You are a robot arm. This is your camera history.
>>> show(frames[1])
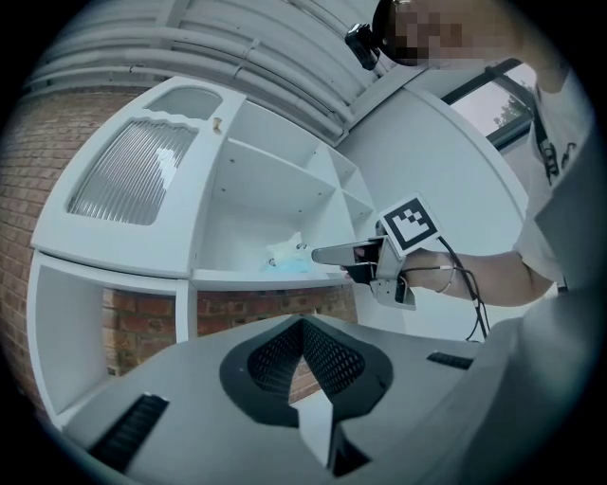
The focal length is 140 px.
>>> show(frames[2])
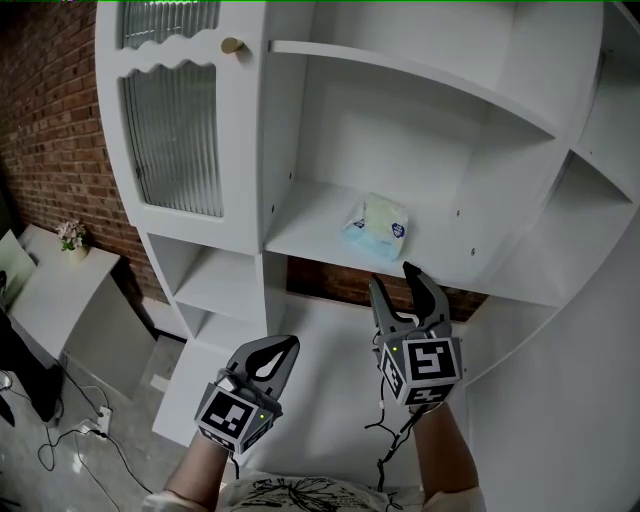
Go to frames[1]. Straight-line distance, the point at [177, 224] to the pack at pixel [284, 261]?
20.7 cm

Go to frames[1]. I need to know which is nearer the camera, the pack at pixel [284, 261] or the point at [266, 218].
the pack at pixel [284, 261]

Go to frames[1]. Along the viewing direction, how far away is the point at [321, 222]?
54.2 cm

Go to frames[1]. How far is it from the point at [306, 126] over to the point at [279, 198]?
97.0 cm

